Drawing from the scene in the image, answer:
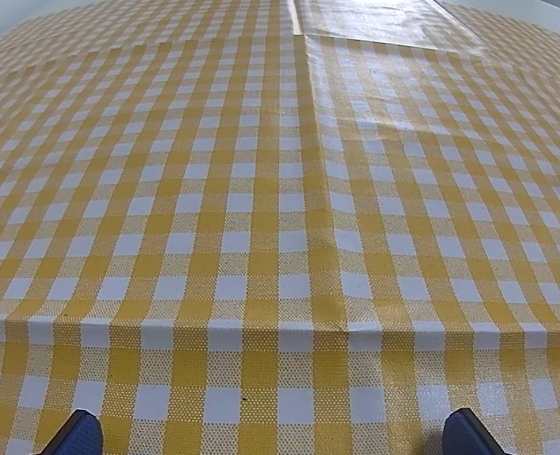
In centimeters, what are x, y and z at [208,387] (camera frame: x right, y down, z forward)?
(-2.2, 4.8, 11.8)

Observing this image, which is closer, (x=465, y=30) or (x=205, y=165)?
(x=205, y=165)

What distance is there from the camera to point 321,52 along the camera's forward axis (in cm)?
31.1

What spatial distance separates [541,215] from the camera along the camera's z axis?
0.183 m

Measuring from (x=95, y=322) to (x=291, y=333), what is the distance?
0.068 meters

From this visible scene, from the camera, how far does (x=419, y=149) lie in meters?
0.214

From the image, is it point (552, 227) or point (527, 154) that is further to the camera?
point (527, 154)

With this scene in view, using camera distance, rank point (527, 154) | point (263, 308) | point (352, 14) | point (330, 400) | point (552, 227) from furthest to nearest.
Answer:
point (352, 14) > point (527, 154) > point (552, 227) > point (263, 308) > point (330, 400)

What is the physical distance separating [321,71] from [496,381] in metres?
0.232

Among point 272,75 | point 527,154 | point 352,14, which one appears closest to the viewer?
point 527,154

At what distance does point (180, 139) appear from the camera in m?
0.215

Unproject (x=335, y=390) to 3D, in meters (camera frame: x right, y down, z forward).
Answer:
(0.017, 0.049, 0.118)

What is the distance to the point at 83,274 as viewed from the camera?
150mm

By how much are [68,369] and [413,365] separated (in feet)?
0.375

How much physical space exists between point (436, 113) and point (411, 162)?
0.066 metres

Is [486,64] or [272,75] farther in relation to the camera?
[486,64]

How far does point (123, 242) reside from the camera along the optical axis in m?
0.162

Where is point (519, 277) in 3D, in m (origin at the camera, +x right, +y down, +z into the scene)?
(0.100, 0.017, 0.153)

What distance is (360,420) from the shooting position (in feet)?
0.365

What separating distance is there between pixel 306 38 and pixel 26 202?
257 mm

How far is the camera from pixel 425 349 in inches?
5.05

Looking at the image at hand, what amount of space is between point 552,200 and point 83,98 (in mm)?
302

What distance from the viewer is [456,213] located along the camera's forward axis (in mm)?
178
